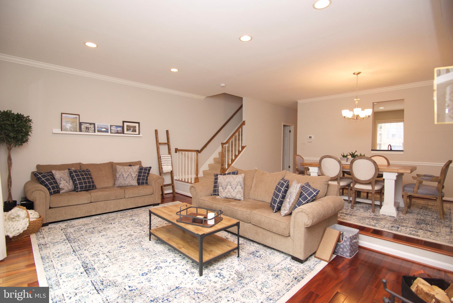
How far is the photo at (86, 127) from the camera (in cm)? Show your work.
Opposite edges: (79, 127), (95, 128)
Real size ~ 34.3 cm
Size in pixels = sqrt((95 - 79)**2 + (128 - 127)**2) = 16 px
Focal length ~ 210 px
Distance = focal length * real size / size in pixels = 210 * 34.3 / 16 = 450.2 cm
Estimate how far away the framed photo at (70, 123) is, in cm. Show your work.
Opposite edges: (70, 113), (70, 131)
Real size ~ 38.0 cm
Size in pixels = 131 - 113 = 18 px
Distance = focal length * real size / size in pixels = 210 * 38.0 / 18 = 443.3 cm
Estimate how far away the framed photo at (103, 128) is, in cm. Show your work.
Opposite edges: (95, 128), (109, 128)
Real size ~ 31.0 cm
Size in pixels = 109 - 95 = 14 px
Distance = focal length * real size / size in pixels = 210 * 31.0 / 14 = 465.0 cm
